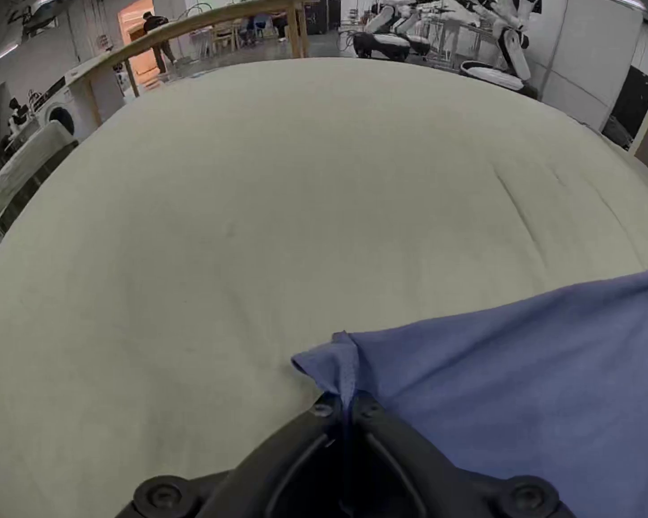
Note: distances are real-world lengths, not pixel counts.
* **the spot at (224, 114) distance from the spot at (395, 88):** 28.6 cm.
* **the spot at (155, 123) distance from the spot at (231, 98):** 15.3 cm.
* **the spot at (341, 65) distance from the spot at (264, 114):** 38.3 cm.
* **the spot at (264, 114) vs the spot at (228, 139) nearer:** The spot at (228, 139).
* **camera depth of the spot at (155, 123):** 37.1 cm.
